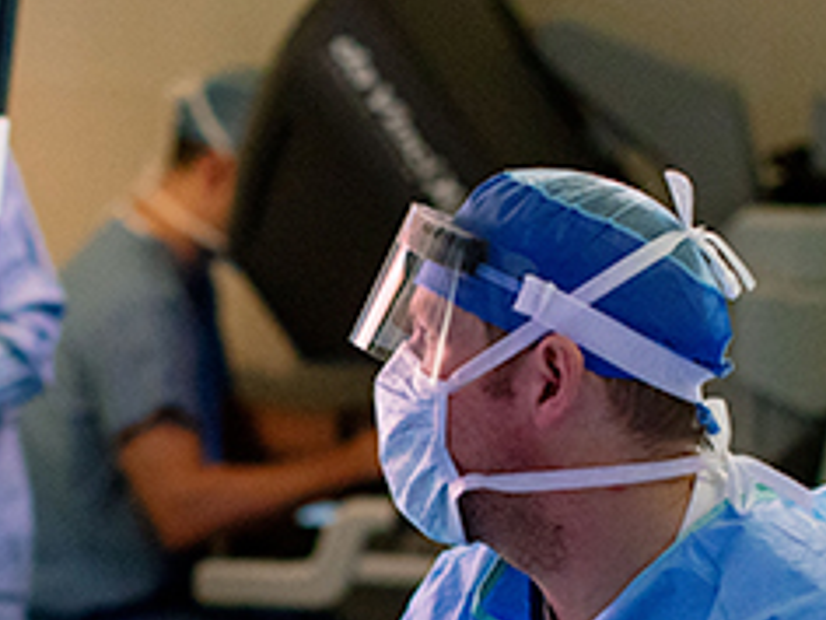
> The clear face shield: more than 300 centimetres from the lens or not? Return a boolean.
False
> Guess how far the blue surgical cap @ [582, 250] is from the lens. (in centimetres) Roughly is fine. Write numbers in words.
One hundred seventy-six centimetres.
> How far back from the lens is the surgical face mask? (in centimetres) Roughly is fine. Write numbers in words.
One hundred eighty-four centimetres.
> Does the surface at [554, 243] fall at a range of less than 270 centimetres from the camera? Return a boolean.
True
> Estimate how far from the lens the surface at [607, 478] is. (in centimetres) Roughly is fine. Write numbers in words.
One hundred seventy-nine centimetres.
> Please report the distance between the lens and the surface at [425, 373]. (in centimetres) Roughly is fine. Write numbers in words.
One hundred eighty-three centimetres.
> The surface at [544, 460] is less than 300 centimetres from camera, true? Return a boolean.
True
